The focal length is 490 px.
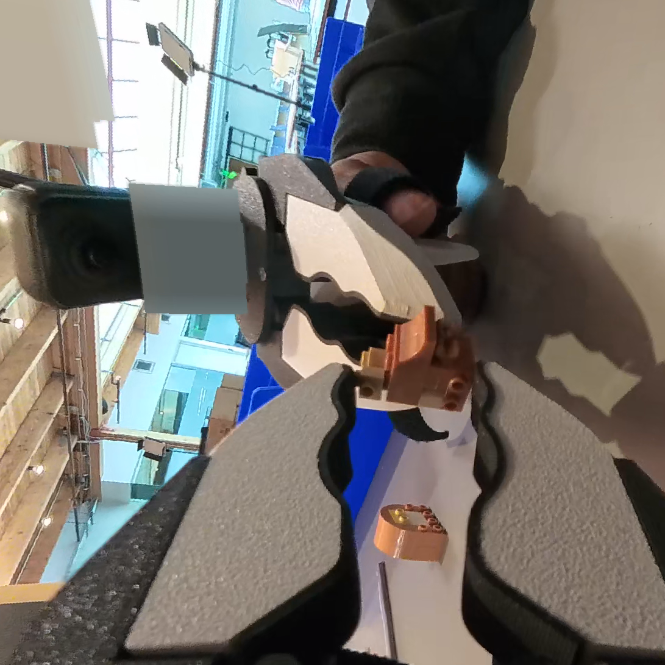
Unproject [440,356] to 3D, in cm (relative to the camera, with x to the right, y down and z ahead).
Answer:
(3.0, 0.7, 12.8)

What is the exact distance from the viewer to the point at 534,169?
0.771 ft

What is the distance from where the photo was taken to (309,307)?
0.200 m

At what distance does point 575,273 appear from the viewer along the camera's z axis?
18.2 centimetres

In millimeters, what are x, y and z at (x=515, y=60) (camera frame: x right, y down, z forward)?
(104, -146, 282)

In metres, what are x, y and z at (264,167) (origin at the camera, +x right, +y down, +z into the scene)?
(-0.024, -0.064, 0.221)

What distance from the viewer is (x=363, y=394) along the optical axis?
5.38 inches

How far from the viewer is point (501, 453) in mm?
87

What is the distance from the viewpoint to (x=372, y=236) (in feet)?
0.510

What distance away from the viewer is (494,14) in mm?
272

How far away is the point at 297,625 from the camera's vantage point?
0.063m

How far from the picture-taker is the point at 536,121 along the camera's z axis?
0.801 ft
